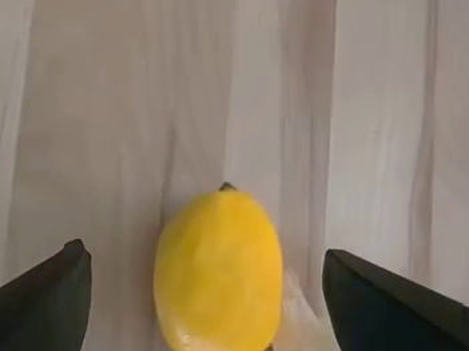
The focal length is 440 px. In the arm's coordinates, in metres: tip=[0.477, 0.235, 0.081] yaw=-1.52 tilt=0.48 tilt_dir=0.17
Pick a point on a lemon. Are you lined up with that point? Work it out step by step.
Lemon: at (219, 278)
Going straight down, the gripper lands at: (213, 258)
Gap right in the picture ≈ 0.002 m
Gap up in the picture ≈ -0.006 m
Picture right, in the arm's axes = (cos(yaw), sin(yaw)) = (cos(-1.52), sin(-1.52)) = (0.051, -0.999)
Picture up, in the arm's axes = (-sin(yaw), cos(yaw)) = (0.999, 0.051)
Move = gap right * picture right + gap up * picture up = 0.002 * (0.051, -0.999) + (-0.006) * (0.999, 0.051) = (-0.006, -0.002) m
Target = tip + move = (0.477, 0.235) + (-0.006, -0.002) = (0.471, 0.233) m
Length of the move = sqrt((-0.006)^2 + (-0.002)^2) = 0.006 m
Lined up (within 0.02 m)? 0.006 < 0.02, so yes
